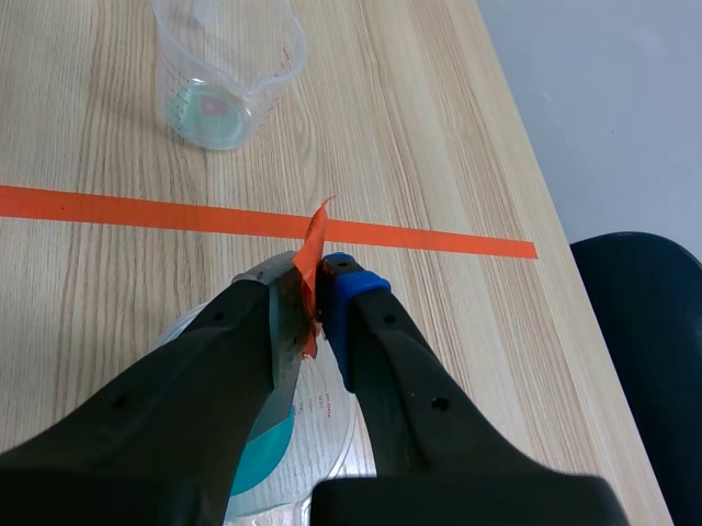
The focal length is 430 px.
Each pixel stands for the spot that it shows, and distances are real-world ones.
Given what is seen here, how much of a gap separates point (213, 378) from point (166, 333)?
0.20 metres

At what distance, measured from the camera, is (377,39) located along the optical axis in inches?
19.05

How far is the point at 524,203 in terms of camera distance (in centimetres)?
48.6

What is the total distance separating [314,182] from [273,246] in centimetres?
7.3

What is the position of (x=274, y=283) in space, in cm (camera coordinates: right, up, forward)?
(-2.0, -0.6, 10.4)

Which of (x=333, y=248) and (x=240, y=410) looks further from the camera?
(x=333, y=248)

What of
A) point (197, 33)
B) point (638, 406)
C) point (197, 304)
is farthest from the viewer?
point (638, 406)

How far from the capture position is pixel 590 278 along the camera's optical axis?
496 mm

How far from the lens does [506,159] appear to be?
505 millimetres

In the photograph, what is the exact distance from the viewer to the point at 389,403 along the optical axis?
0.243 ft

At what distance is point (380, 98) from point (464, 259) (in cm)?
18.8

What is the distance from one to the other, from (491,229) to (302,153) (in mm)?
208

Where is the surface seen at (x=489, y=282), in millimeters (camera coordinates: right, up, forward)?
(125, -21, 405)

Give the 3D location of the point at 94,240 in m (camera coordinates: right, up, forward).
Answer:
(-0.158, 0.012, 0.257)

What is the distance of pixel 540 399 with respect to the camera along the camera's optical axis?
14.76 inches

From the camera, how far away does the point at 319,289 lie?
12.1 centimetres

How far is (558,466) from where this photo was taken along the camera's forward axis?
0.35m

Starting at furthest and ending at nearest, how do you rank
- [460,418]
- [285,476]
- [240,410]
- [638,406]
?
1. [638,406]
2. [285,476]
3. [240,410]
4. [460,418]

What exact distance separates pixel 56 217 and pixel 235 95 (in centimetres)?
13.1

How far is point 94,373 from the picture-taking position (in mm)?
229

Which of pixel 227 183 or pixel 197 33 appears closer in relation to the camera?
pixel 227 183

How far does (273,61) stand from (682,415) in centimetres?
52.3

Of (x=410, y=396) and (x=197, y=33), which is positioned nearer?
(x=410, y=396)
